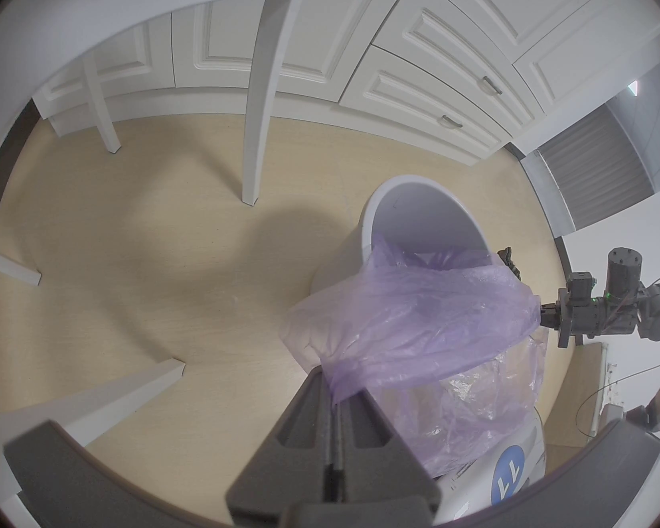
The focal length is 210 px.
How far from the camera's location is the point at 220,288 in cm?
32.9

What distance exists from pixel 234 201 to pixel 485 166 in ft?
4.530

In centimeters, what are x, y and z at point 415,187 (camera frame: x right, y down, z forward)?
(10.6, -9.5, 23.6)

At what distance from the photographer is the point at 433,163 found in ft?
2.337

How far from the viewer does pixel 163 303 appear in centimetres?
28.5

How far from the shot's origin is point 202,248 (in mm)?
335

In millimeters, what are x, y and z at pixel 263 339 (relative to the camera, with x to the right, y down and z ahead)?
(-114, 128, 331)

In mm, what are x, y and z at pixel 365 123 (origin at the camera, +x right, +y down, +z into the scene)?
(109, -435, 558)

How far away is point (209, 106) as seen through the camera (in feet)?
1.284

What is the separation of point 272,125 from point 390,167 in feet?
1.204

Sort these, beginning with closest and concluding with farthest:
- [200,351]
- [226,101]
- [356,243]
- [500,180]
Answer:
[356,243]
[200,351]
[226,101]
[500,180]

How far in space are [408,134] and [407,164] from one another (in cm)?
11.4

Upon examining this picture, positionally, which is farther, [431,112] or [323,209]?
[431,112]

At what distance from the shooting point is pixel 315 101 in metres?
0.456

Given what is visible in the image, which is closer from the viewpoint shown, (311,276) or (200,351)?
(200,351)

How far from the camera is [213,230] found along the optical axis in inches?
13.82

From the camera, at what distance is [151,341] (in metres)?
0.260

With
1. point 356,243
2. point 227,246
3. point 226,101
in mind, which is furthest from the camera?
point 226,101

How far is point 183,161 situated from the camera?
14.21 inches

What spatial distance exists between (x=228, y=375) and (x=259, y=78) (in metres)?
0.406

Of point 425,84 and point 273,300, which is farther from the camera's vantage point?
point 425,84

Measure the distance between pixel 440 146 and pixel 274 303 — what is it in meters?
0.837

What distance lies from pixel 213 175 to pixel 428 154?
0.766 meters
